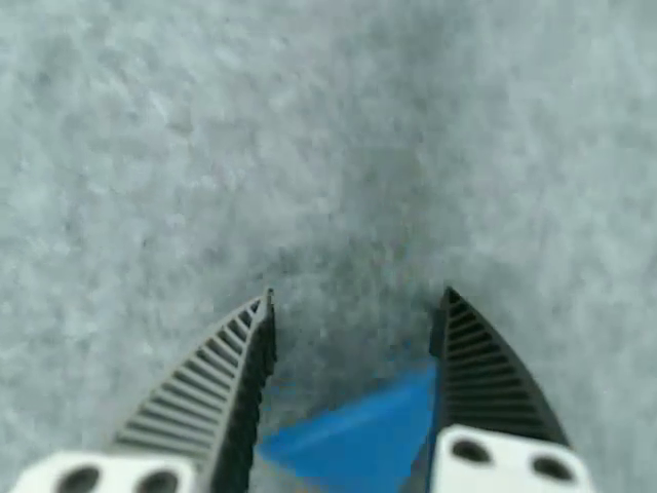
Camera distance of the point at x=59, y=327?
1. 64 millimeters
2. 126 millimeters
2
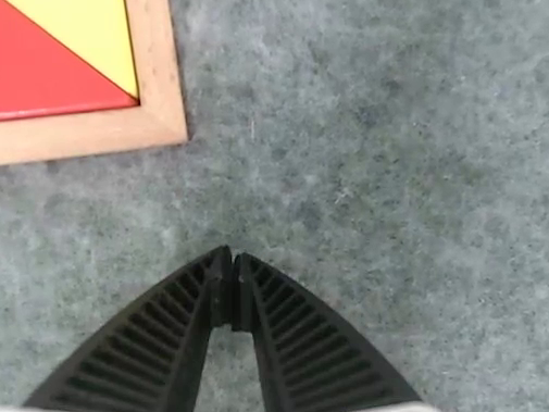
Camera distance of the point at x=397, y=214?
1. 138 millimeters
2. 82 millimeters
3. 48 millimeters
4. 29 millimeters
1
